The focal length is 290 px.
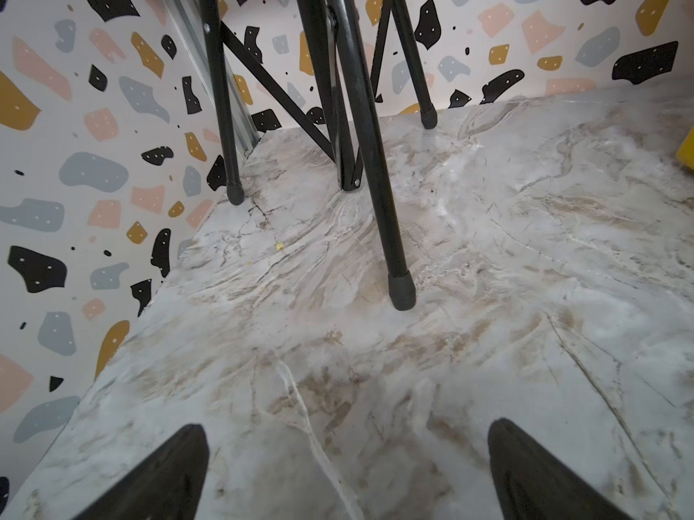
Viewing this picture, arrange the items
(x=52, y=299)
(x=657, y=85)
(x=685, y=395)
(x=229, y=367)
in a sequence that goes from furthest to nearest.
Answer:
(x=657, y=85) → (x=52, y=299) → (x=229, y=367) → (x=685, y=395)

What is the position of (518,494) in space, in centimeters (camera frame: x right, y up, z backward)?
(4.7, -6.1, -7.8)

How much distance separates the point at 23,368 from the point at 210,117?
0.345m

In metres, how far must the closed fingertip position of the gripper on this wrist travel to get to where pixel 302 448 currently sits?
0.084

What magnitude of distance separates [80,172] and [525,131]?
448mm

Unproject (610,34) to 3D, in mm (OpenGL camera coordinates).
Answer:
(284, 227, -321)

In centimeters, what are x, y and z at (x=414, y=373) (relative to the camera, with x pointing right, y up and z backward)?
(4.0, -6.4, -17.3)

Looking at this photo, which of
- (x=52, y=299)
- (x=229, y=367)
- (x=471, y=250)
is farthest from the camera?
(x=52, y=299)

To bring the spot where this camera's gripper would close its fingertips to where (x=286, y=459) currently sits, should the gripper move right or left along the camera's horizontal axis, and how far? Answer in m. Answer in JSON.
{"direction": "left", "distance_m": 0.034}

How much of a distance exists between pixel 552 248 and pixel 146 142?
42.2 centimetres

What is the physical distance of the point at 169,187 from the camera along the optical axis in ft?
1.211

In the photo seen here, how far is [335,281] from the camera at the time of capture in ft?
0.762

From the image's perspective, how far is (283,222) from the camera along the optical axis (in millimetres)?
298

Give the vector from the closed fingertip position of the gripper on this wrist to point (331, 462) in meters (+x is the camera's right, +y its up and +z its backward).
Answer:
(-0.009, -0.048, -0.059)

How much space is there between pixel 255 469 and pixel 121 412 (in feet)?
0.376

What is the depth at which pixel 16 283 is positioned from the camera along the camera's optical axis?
23.8cm

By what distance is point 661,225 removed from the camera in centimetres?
20.3

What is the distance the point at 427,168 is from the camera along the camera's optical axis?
306mm

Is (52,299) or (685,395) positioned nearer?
(685,395)

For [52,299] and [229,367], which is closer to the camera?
[229,367]

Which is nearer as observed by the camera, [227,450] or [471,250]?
[227,450]

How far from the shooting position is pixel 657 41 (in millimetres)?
315

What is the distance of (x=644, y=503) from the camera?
11.8 centimetres

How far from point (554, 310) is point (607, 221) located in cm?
9.1

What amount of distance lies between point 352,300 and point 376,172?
0.092 metres

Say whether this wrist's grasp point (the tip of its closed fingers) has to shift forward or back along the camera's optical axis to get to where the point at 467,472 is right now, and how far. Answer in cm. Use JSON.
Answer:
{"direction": "forward", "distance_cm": 4.4}

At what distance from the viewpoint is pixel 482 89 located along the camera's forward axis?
381 millimetres
